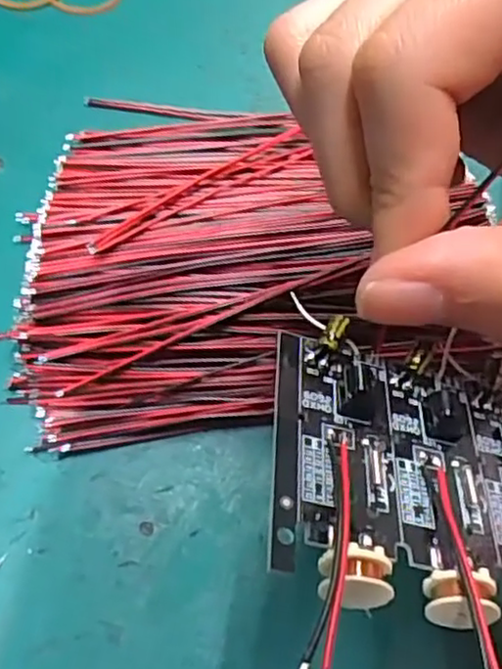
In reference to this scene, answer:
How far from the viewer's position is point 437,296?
0.110 m

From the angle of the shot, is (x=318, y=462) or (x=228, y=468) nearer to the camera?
(x=318, y=462)

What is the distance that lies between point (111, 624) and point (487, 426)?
3.92 inches

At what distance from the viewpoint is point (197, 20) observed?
28.2cm

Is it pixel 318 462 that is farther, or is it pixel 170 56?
pixel 170 56

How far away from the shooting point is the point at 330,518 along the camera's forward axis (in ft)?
0.324

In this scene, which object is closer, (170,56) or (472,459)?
(472,459)

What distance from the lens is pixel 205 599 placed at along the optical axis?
0.167 meters

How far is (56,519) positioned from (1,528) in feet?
0.043

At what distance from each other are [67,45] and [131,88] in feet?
0.111

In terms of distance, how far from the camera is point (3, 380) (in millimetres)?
191

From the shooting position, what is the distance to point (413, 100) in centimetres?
10.4

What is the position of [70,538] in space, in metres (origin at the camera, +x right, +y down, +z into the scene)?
(-0.045, 0.050, 0.173)

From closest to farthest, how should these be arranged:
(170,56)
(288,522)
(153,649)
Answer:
(288,522)
(153,649)
(170,56)

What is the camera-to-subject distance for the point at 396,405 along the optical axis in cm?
11.7

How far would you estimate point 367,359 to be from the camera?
12.1cm

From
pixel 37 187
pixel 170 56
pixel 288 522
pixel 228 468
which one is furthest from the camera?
pixel 170 56

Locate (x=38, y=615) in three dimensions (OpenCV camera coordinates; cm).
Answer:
(-4.9, 6.5, 16.3)

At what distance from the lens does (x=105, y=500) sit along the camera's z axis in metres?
0.178

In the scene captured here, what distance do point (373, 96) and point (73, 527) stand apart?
126mm

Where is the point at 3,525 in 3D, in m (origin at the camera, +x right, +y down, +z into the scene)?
(-0.061, 0.047, 0.173)

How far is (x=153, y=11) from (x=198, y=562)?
22.6 centimetres

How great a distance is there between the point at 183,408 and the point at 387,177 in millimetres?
95
